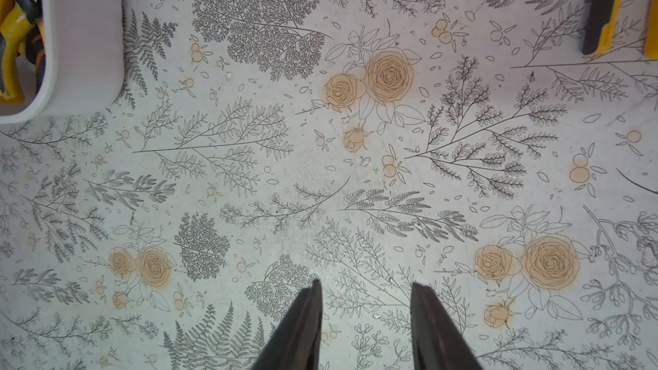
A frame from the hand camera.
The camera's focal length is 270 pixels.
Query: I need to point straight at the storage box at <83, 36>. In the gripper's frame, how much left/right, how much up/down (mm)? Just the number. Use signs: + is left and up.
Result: (+240, +64)
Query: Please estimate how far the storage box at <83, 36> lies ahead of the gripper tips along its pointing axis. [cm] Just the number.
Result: 18.4
